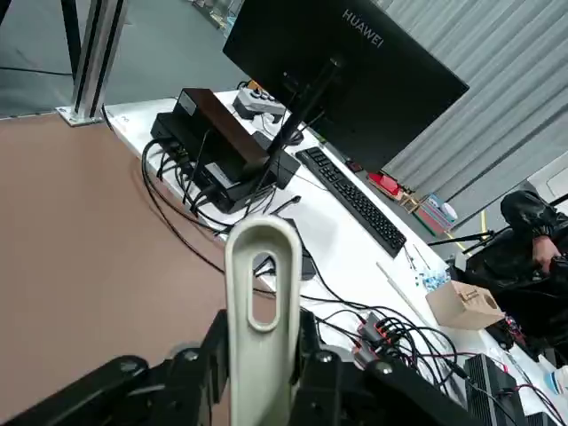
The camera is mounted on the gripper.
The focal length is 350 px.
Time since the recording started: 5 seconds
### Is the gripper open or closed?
The gripper looks closed, gripping a pale piece with a long slot in it.

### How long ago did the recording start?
5 seconds ago

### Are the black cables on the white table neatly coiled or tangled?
The cables are tangled together in a messy bunch.

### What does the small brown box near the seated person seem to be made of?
It seems to be made of cardboard.

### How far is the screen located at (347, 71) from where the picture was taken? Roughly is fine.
approximately 80 centimetres

